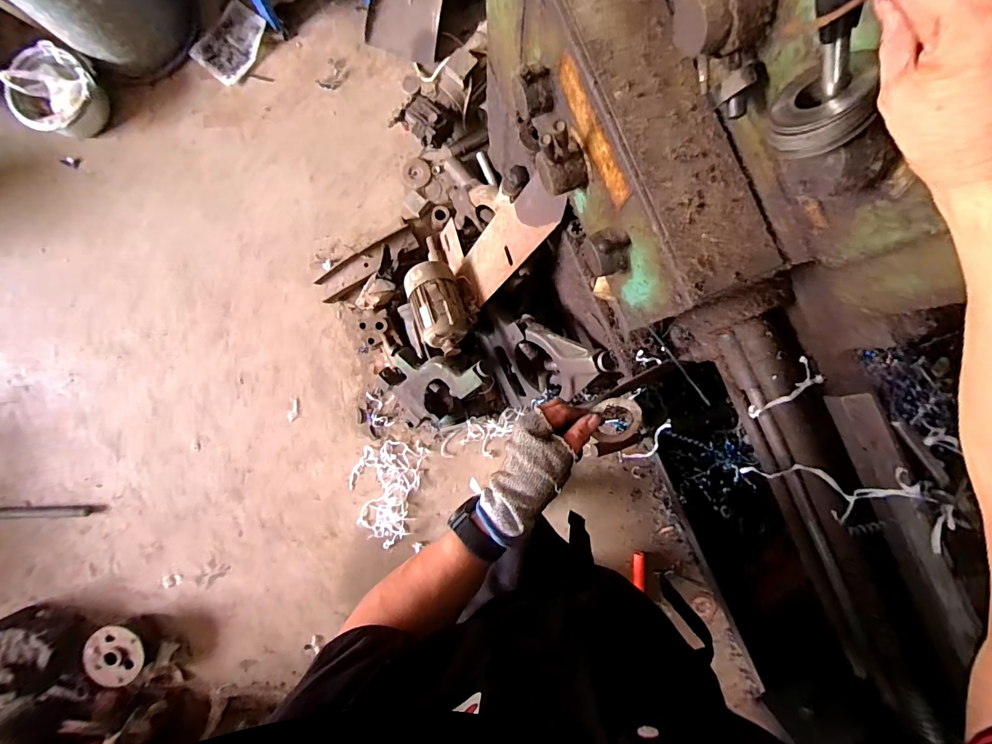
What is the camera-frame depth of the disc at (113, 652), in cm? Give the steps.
Edge pixels: (81, 657), (145, 657)
Real span across the line of sight ≈ 19.2 cm
Apparent span = 145 - 81 = 64 px
Focal length ≈ 430 px
Depth = focal length * real span / apparent span = 430 * 19.2 / 64 = 129.0 cm
